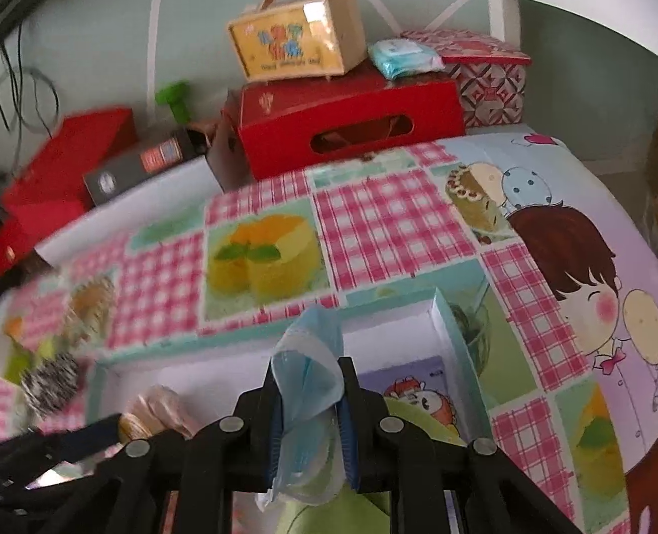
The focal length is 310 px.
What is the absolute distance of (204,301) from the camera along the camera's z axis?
0.26 m

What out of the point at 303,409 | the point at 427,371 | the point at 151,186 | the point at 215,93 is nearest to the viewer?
the point at 303,409

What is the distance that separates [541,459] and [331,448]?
0.486 feet

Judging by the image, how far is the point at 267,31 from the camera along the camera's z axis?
0.38 meters

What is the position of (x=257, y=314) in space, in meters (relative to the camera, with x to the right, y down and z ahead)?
(-0.056, 0.038, 0.239)

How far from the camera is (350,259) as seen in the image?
256mm

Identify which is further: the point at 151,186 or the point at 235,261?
the point at 151,186

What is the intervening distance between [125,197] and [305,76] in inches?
13.31

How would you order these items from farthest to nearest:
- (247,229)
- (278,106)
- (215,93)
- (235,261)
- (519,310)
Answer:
(215,93), (278,106), (247,229), (235,261), (519,310)

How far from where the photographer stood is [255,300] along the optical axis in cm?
24.9

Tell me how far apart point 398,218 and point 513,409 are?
0.19m

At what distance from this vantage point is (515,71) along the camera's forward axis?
1.292ft

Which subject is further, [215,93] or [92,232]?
[215,93]

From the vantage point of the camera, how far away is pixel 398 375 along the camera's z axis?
0.577 feet

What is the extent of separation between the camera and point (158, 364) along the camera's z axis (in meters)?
0.22

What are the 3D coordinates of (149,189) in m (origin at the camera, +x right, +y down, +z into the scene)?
(-0.245, -0.111, 0.365)

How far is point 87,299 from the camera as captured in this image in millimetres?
300

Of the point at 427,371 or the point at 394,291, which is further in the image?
the point at 394,291

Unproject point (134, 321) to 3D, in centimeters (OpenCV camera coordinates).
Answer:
(-19.5, 5.3, 26.2)

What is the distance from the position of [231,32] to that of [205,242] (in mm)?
392

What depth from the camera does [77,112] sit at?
1.516 ft

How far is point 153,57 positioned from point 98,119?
171 millimetres

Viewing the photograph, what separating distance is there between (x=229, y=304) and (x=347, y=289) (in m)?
0.10
